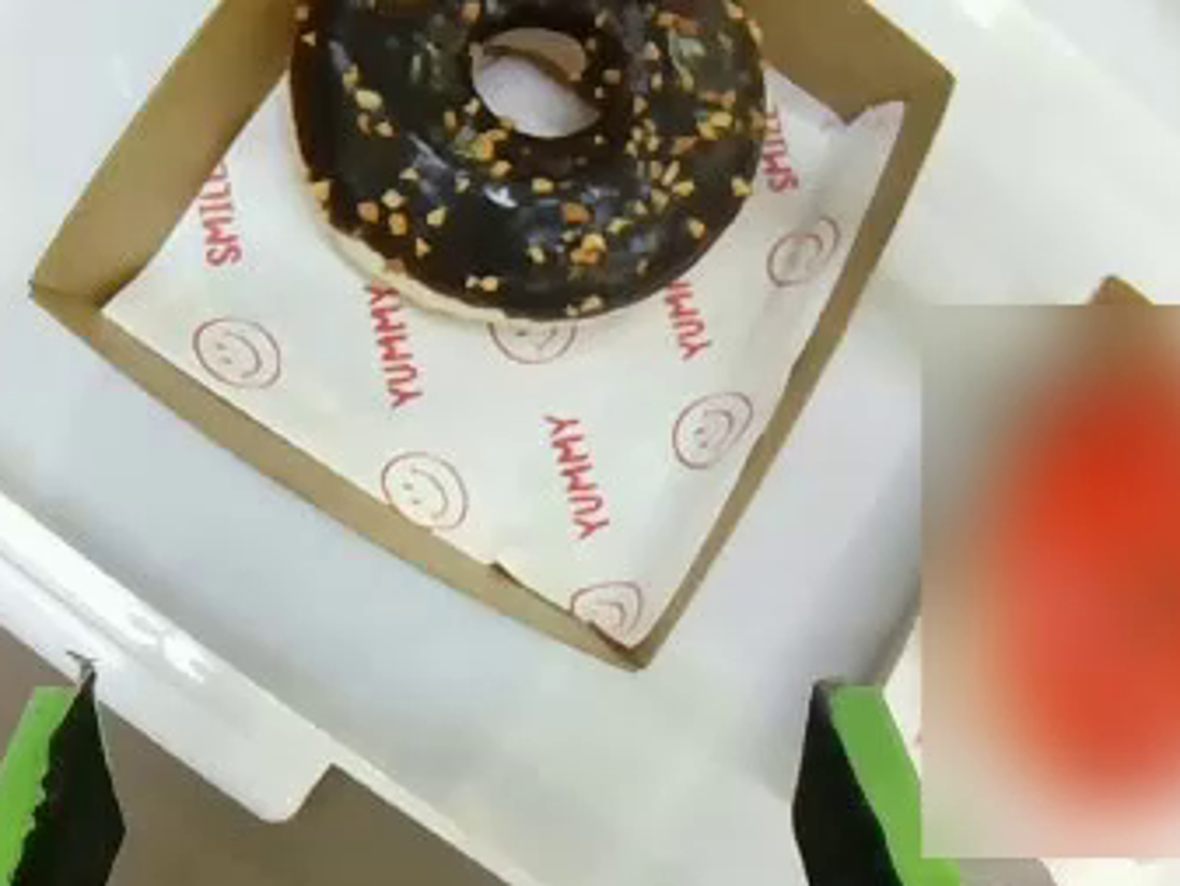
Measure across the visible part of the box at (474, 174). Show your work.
Actual span: about 13.2 cm
Edge pixels: (214, 8), (810, 390)
Apparent span = sqrt((810 - 214)^2 + (390 - 8)^2) = 708 px
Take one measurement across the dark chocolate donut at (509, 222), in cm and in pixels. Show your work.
Actual span: about 8.9 cm
Edge pixels: (295, 122), (762, 73)
Apparent span = sqrt((762 - 295)^2 + (122 - 73)^2) = 470 px
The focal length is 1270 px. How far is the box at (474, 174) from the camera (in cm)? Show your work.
Distance from the camera = focal length * actual span / apparent span = 1270 * 13.2 / 708 = 23.7 cm
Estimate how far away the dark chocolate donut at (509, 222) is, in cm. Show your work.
Distance from the camera = focal length * actual span / apparent span = 1270 * 8.9 / 470 = 24.0 cm
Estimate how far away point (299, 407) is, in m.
0.240
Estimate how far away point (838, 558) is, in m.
0.255
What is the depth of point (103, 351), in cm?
21.5
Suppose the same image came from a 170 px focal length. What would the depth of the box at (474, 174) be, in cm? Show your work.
Distance from the camera = focal length * actual span / apparent span = 170 * 13.2 / 708 = 3.2 cm
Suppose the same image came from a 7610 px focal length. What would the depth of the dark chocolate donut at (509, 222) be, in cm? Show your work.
Distance from the camera = focal length * actual span / apparent span = 7610 * 8.9 / 470 = 144.1 cm
